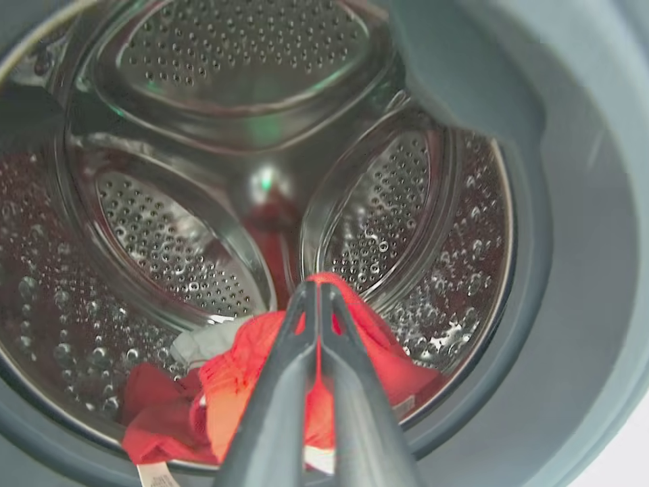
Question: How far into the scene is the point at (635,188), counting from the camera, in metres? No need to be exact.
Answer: ~0.08 m

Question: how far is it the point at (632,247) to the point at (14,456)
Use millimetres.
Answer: ~284 mm

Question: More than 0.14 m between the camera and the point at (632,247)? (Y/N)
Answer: N

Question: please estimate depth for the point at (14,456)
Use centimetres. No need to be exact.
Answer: ~16 cm

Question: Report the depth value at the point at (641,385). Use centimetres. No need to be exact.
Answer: ~12 cm

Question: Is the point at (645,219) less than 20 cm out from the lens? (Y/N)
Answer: Y

